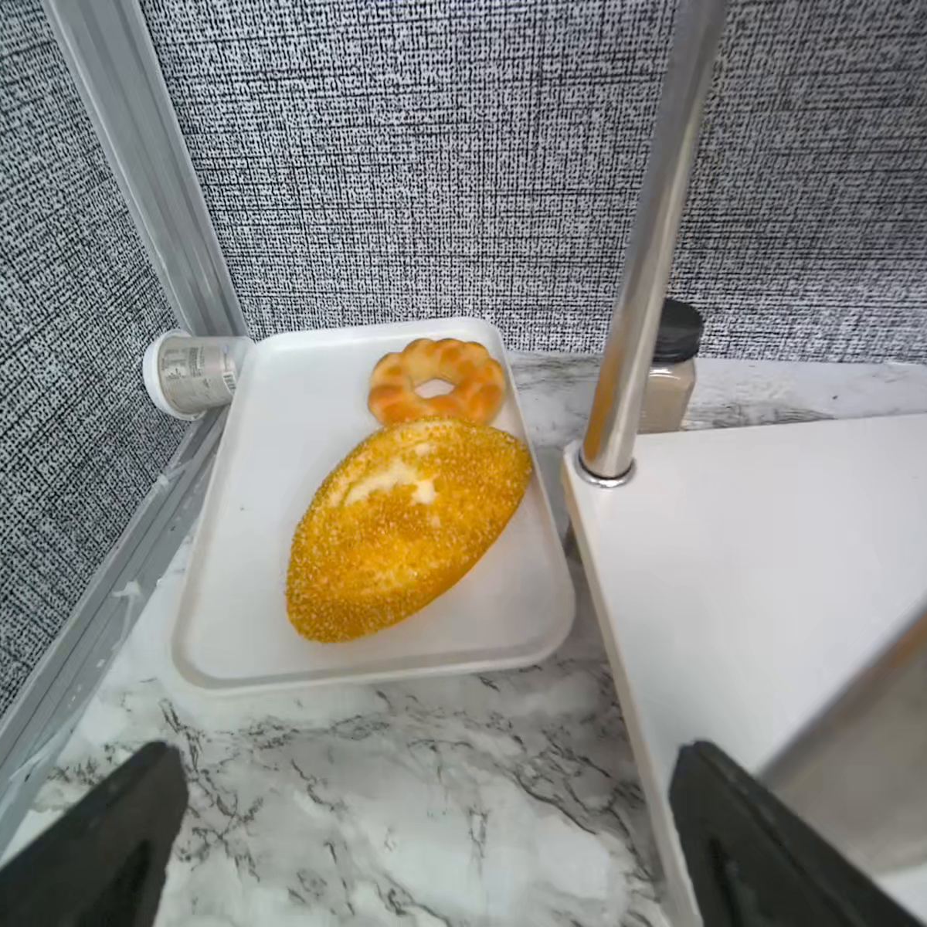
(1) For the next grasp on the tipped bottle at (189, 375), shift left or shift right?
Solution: left
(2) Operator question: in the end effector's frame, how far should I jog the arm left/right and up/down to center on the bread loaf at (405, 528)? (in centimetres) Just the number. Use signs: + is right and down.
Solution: [-0.5, 5.6]
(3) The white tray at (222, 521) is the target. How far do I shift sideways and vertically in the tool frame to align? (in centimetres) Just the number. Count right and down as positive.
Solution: [-12.5, 9.0]
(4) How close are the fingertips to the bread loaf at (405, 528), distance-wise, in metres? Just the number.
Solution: 0.171
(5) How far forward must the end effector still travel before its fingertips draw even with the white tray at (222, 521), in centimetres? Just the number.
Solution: 22.3
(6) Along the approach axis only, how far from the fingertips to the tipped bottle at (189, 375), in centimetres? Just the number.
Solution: 34.2
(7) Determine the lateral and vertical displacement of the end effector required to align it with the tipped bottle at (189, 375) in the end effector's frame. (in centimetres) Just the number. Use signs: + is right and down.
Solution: [-18.2, 3.6]
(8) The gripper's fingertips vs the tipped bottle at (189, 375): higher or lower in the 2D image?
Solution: lower
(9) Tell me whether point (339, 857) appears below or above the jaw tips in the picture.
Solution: below
